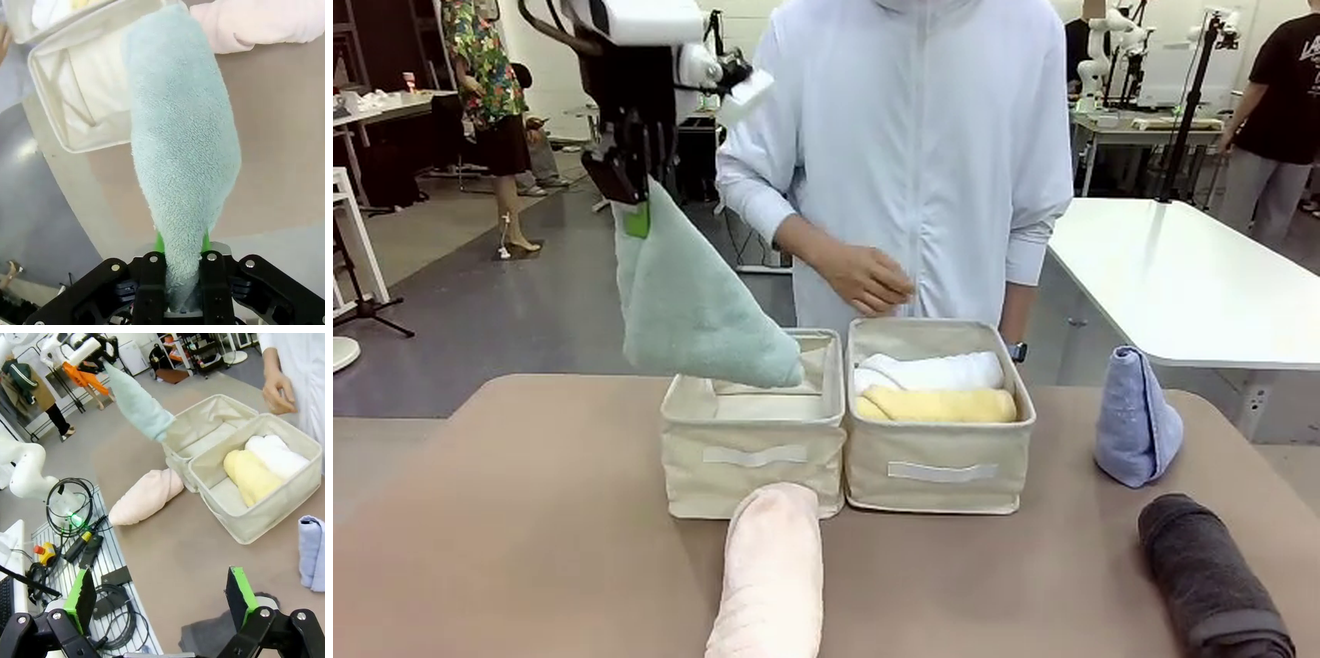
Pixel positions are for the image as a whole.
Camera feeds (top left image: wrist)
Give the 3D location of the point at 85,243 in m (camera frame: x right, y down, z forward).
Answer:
(-0.790, 0.825, 2.325)

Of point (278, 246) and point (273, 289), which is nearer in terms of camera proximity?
point (273, 289)

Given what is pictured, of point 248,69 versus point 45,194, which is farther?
point 45,194

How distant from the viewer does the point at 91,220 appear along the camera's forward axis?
2.10 meters

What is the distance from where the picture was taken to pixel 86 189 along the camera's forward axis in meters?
1.92

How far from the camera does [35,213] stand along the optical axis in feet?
7.44

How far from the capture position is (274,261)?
1.96m

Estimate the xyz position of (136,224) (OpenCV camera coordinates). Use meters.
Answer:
(-0.076, 0.177, 0.687)

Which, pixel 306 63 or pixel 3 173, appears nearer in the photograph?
pixel 306 63

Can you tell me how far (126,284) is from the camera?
3.92 inches

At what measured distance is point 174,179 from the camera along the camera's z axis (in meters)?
0.13

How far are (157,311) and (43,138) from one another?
1891 millimetres

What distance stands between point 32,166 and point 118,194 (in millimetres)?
1649

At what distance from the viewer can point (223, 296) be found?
8.1cm

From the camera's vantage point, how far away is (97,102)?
518mm

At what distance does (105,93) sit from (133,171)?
7.82 inches

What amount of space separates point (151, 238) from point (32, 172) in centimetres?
170.2
